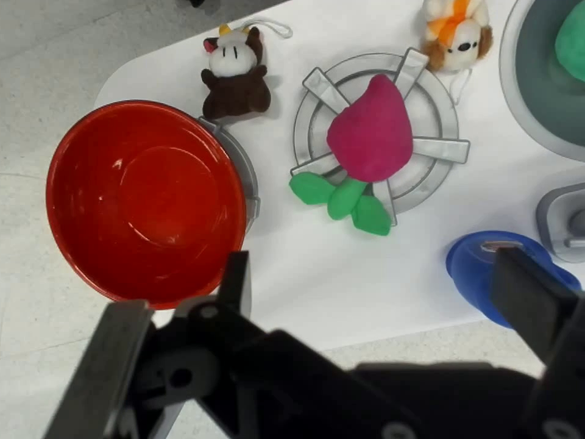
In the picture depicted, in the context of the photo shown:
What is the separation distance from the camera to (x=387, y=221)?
0.361m

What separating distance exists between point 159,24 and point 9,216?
20.91 inches

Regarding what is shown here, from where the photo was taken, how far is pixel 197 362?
0.113m

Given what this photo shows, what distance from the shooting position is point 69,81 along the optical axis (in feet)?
2.935

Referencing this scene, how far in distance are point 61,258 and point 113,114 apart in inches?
30.25

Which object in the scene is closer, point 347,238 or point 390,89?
point 390,89

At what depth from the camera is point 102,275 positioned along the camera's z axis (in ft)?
1.190

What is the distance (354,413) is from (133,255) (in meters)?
0.350

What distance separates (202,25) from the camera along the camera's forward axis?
32.97 inches

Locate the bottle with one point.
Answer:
[470,274]

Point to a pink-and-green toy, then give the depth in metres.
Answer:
(373,130), 0.322 metres

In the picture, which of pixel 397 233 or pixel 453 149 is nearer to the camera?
pixel 453 149

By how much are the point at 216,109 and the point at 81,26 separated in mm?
679

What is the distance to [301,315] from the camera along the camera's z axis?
426mm

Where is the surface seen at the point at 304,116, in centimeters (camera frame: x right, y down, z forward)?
(1.0, -8.7, 37.8)

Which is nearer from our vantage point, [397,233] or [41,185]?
[397,233]

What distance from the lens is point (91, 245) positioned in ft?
1.211

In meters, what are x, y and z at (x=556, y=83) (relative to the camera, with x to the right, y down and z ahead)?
(0.211, -0.109, 0.357)

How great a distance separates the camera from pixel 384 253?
40.1cm

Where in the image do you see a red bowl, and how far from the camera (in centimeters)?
(146, 204), 39.2 centimeters
